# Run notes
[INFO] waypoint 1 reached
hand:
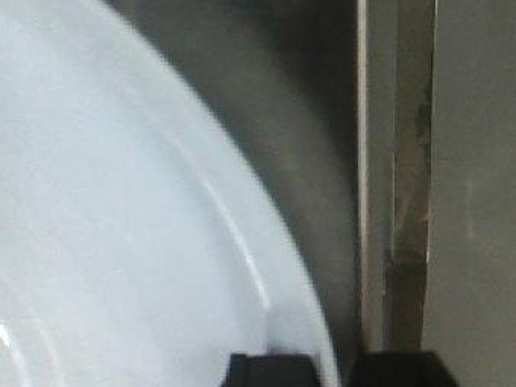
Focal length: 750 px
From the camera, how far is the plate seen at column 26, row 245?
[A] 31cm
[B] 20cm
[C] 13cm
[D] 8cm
[C]
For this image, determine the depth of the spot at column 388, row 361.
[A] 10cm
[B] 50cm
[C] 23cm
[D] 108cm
[A]
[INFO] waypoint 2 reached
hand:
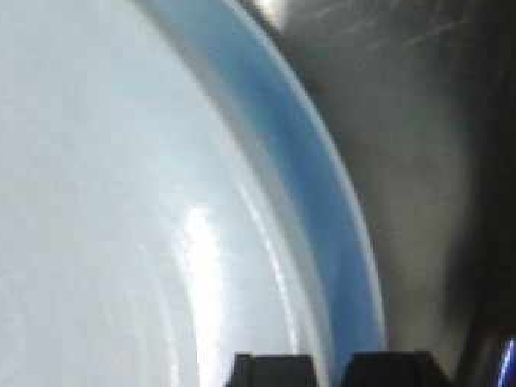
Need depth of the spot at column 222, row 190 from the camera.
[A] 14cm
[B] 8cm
[A]
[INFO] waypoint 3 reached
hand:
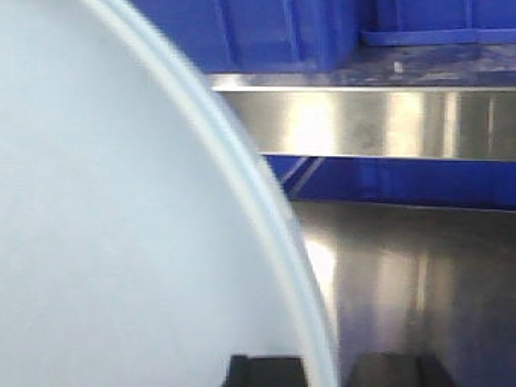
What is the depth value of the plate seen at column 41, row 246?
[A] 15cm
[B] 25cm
[A]
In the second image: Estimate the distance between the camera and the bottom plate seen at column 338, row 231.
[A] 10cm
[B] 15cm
[B]
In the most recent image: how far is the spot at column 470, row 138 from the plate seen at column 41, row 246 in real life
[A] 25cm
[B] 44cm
[B]
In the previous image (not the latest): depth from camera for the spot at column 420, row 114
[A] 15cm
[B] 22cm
[A]
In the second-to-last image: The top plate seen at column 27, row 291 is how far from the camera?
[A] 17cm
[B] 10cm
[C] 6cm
[A]
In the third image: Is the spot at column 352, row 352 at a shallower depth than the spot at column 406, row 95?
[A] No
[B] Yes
[B]
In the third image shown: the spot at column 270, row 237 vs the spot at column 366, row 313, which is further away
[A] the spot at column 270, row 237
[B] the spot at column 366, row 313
[B]
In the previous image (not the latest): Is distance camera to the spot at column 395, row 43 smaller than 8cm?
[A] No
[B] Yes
[A]
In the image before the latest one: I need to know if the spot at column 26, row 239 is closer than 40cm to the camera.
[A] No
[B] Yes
[B]
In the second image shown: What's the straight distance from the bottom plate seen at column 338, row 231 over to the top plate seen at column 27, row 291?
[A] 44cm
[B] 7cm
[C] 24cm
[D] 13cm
[B]
